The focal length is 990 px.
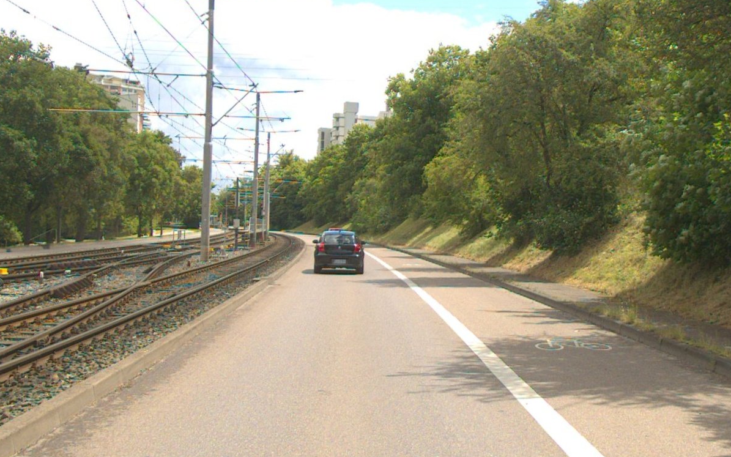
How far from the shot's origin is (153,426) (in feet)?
25.5

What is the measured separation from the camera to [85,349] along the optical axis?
12.3 m

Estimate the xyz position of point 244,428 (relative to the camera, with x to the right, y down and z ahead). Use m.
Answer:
(-0.94, 1.49, 7.74)

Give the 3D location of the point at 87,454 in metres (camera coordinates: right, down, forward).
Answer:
(-1.88, 1.46, 6.74)

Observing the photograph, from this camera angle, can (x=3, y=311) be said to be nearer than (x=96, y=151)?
Yes

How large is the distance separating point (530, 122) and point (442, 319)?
13.5m

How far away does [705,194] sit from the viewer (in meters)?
17.8

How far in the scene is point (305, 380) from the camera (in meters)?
10.2

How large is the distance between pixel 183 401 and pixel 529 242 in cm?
3092

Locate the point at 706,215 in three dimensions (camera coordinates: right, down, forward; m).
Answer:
(6.13, -0.22, 17.59)

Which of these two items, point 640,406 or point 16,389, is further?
point 16,389

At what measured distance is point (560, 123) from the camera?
31.7 meters

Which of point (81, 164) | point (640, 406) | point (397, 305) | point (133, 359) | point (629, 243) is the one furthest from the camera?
point (81, 164)

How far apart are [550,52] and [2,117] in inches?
1220

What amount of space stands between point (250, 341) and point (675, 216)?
9.00 meters

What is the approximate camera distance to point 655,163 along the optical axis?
18.4 m

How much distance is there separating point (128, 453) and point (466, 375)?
15.4ft

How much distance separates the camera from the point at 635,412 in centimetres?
848

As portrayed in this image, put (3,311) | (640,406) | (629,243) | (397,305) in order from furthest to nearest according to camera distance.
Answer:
(629,243) → (397,305) → (3,311) → (640,406)

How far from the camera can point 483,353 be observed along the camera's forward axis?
1257 centimetres

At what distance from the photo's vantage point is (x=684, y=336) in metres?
12.7

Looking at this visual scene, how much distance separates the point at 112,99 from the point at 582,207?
50705 millimetres

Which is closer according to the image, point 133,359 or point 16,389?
point 16,389
